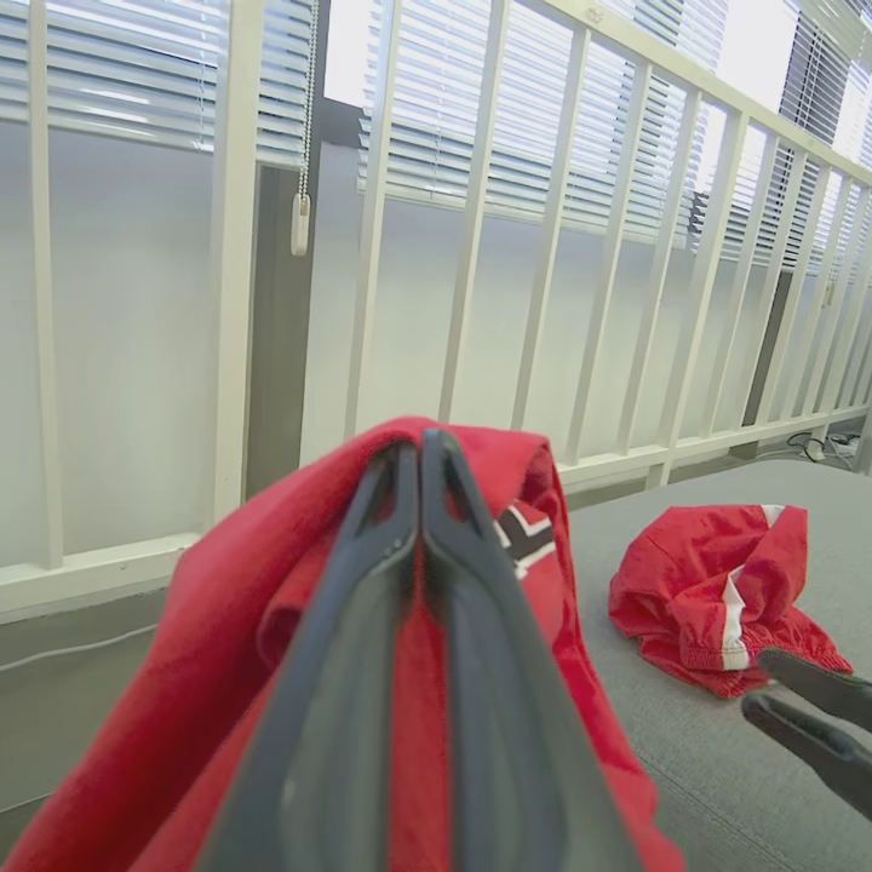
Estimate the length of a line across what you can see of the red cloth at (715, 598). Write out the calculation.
Actual size ~ 15.7 cm
Edges: (613, 621), (806, 579)
Apparent size = sqrt((806 - 613)**2 + (621 - 579)**2) = 198 px
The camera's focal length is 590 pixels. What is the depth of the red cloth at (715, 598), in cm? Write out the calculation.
Distance = focal length * actual size / apparent size = 590 * 15.7 / 198 = 46.8 cm
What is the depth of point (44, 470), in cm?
64.0
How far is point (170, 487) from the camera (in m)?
0.976
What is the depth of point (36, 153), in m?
0.552
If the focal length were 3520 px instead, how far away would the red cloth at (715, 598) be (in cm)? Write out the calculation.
Distance = focal length * actual size / apparent size = 3520 * 15.7 / 198 = 279.1 cm
